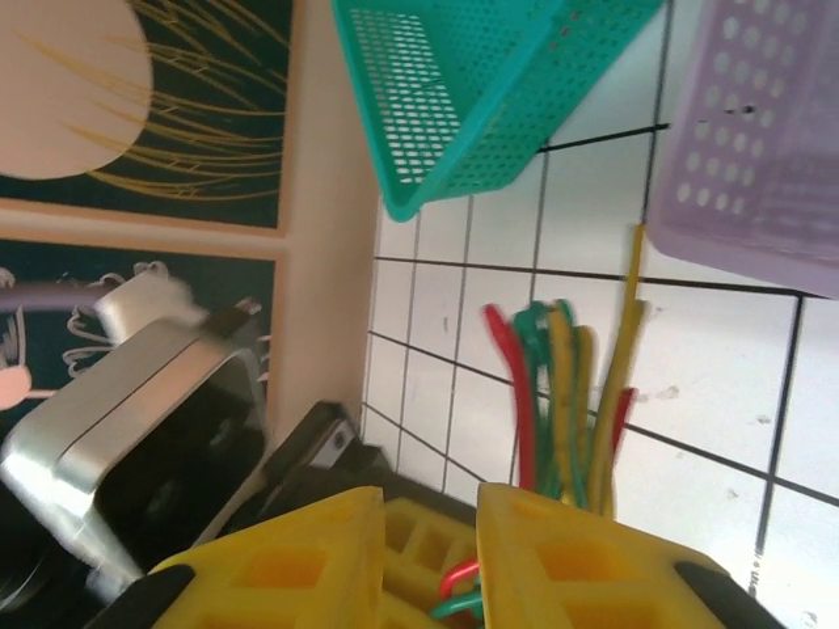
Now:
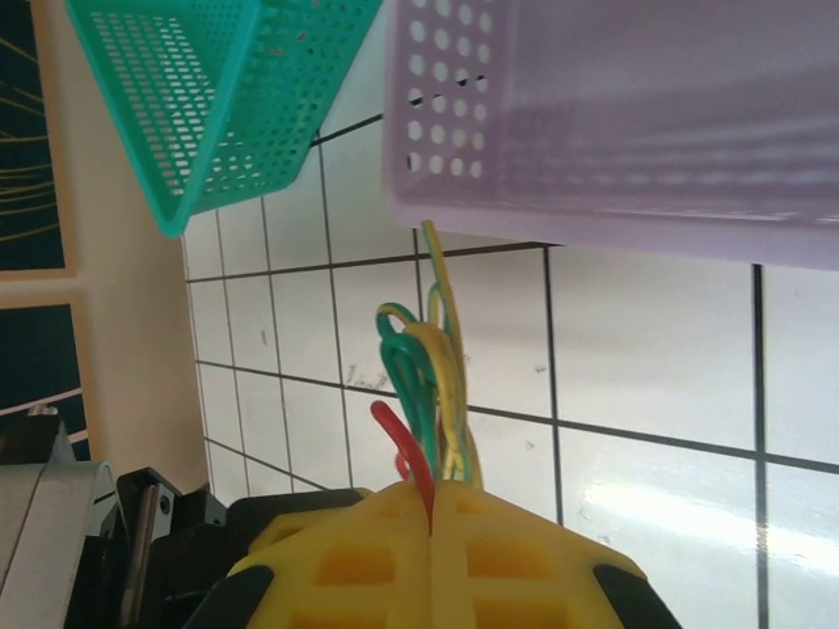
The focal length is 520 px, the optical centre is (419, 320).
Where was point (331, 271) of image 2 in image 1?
[533, 276]
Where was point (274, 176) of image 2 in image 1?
[497, 177]
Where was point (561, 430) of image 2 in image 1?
[778, 488]
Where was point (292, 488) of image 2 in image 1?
[445, 469]
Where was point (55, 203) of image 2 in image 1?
[280, 173]
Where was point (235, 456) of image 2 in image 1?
[390, 426]
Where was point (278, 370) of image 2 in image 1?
[454, 357]
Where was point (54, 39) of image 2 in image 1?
[306, 29]
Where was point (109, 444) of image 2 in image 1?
[283, 386]
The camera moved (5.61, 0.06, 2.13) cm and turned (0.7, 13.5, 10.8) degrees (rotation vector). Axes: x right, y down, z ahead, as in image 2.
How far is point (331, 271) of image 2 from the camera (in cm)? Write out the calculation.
In image 1: (533, 276)
Lens distortion: small
Corrected for the turn = (533, 276) rotated by (-0.7, -13.5, -10.8) degrees = (400, 275)
Parallax in x = 400 - 331 = 69 px
Pixels from centre = 400 - 419 = -19 px
Depth = (focal length · move right - pixels from centre · move ahead) / parallax = (520 · 5.61 - (-19) · 2.13) / 69 = (2917.2 - (-40.47)) / 69 = 2957.67 / 69 = 42.9 cm
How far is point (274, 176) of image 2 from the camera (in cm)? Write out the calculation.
In image 1: (497, 177)
Lens distortion: small
Corrected for the turn = (497, 177) rotated by (-0.7, -13.5, -10.8) degrees = (347, 184)
Parallax in x = 347 - 274 = 73 px
Pixels from centre = 347 - 419 = -72 px
Depth = (focal length · move right - pixels from centre · move ahead) / parallax = (520 · 5.61 - (-72) · 2.13) / 73 = (2917.2 - (-153.36)) / 73 = 3070.56 / 73 = 42.1 cm
